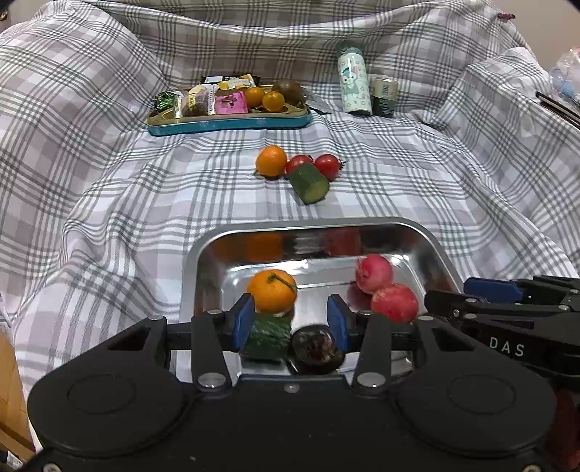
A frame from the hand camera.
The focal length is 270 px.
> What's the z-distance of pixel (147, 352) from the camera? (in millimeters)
Maybe 66 mm.
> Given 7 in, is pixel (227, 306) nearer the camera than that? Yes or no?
No.
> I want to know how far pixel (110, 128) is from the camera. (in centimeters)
It's roughly 35.7 cm from the lens.
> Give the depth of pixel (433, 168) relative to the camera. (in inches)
Somewhere near 15.6 in.
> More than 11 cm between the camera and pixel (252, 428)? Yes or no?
No.
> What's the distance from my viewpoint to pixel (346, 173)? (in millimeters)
About 357 mm.
